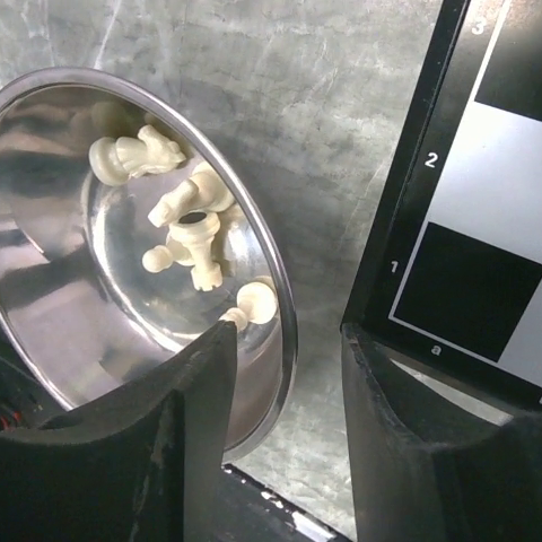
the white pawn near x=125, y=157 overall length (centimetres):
3
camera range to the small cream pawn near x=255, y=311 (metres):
0.18
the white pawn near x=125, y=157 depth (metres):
0.17
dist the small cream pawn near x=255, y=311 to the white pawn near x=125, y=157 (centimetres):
7
